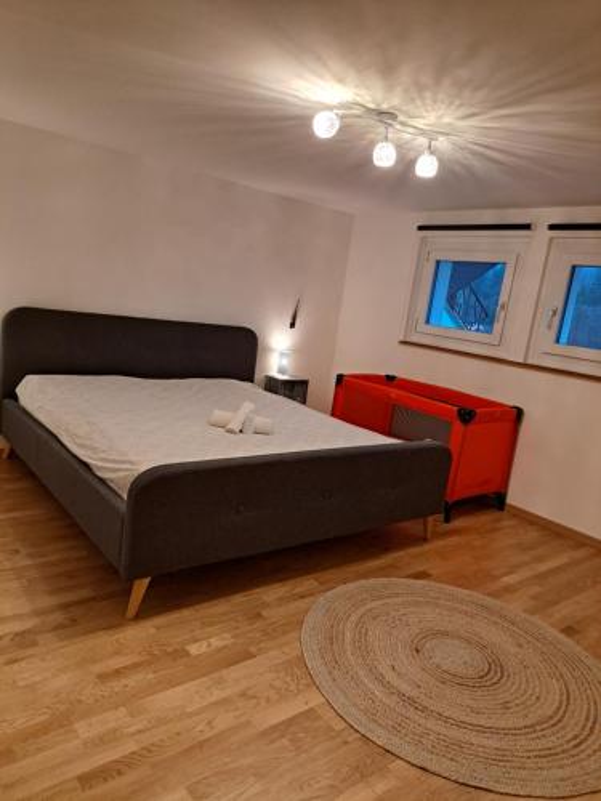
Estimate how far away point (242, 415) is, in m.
3.103
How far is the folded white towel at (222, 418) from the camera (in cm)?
315.4
